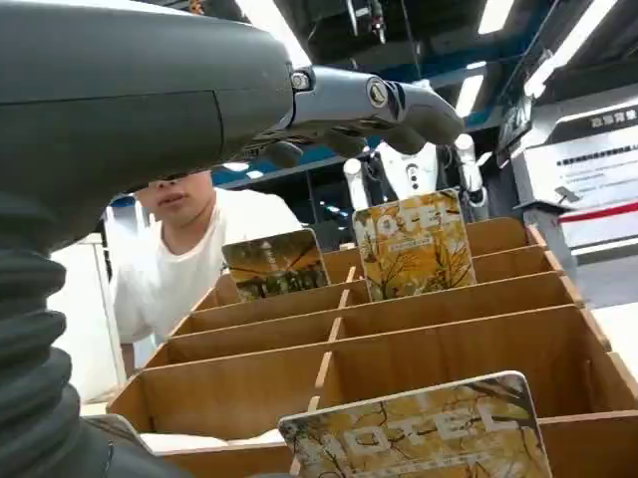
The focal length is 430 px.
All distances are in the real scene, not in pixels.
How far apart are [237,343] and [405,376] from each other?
84 millimetres

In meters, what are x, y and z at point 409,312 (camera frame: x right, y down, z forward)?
(0.037, 0.030, 0.173)

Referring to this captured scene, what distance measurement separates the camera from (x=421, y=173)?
67.46 inches

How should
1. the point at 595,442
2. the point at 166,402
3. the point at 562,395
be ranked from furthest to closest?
the point at 166,402, the point at 562,395, the point at 595,442

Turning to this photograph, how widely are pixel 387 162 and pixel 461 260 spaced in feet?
5.379

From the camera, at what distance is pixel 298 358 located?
168 mm

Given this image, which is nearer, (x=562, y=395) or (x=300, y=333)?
(x=562, y=395)

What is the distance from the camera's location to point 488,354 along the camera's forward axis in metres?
0.143

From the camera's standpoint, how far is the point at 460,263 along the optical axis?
7.22 inches

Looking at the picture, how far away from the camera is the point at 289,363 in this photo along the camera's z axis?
16.9cm

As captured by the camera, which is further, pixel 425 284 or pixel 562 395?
pixel 425 284

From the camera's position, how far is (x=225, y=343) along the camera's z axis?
0.668ft

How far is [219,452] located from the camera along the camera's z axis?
0.421ft

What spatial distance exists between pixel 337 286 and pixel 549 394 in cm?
10.2

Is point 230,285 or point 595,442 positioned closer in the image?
point 595,442

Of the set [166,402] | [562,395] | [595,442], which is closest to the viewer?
[595,442]

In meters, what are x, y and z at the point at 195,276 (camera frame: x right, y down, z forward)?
(-0.211, 0.065, 0.759)

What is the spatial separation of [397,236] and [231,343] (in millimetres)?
91

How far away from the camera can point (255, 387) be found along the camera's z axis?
17.5 cm

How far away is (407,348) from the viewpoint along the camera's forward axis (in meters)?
0.153

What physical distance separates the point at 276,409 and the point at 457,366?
0.244ft

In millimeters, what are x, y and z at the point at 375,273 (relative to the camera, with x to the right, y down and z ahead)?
(27, 16, 198)

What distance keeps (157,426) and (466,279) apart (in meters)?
0.150
